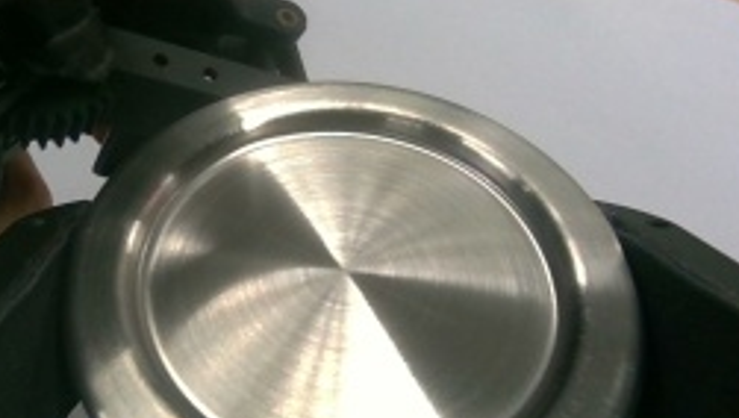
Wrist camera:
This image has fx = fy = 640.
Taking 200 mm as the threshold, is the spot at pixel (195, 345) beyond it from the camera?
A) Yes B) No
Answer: B
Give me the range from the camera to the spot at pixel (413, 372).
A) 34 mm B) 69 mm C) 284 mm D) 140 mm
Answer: B
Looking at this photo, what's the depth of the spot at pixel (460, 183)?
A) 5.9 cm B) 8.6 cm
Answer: B
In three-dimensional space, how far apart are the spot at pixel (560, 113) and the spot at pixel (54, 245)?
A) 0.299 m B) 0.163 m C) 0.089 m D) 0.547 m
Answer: A
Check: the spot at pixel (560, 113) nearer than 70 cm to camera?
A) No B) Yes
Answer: B
